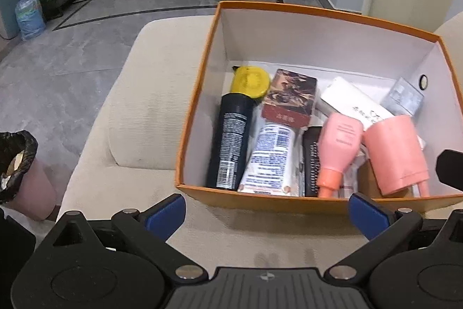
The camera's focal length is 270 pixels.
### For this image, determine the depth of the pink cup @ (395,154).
25.7 cm, roughly.

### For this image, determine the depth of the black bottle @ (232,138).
32.3 cm, roughly.

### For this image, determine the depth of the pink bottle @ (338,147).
28.4 cm, roughly.

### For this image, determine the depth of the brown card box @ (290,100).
32.9 cm, roughly.

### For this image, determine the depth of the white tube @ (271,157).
30.8 cm, roughly.

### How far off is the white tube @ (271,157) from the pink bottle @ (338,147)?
Straight line: 7.8 cm.

